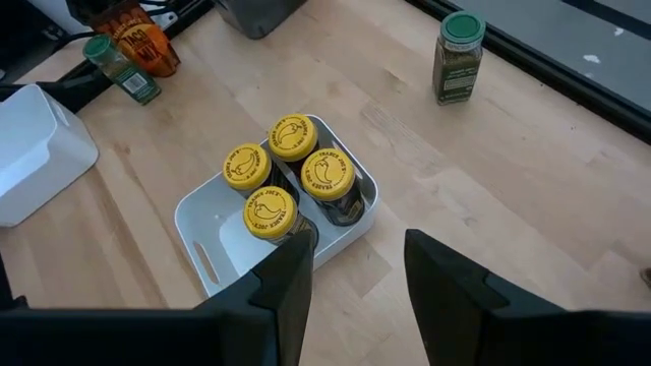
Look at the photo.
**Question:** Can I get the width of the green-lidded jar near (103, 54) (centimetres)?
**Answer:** 4.0

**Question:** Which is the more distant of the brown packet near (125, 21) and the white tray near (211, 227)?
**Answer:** brown packet

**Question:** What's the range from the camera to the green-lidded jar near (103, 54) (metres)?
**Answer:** 0.451

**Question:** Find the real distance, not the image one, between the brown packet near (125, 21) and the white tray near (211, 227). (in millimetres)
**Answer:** 337

